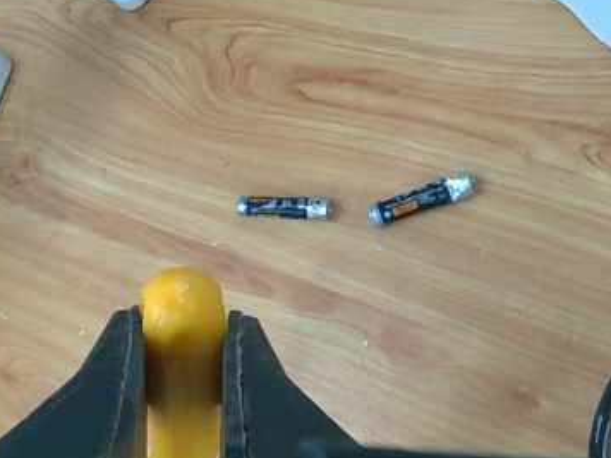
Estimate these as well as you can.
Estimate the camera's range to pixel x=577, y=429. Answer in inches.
11.1 in, roughly.
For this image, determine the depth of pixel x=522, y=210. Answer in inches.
About 12.0 in from the camera.
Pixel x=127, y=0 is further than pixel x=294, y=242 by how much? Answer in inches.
It's 2.0 in deeper.
